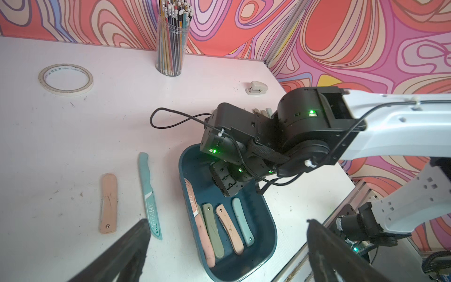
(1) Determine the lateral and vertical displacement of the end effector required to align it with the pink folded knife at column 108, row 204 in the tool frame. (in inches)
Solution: left: 8.2 inches, then down: 5.4 inches
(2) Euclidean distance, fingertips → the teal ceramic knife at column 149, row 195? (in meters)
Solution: 0.271 meters
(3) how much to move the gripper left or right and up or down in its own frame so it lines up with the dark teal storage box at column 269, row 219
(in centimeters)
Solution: right: 9.0 centimeters, then down: 19.7 centimeters
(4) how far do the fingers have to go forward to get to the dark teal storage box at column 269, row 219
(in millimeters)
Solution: 156 millimeters
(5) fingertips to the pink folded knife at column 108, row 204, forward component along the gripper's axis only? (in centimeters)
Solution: 13.9 centimeters
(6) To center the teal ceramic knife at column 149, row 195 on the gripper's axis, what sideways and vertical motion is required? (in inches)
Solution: left: 6.0 inches, then down: 5.8 inches
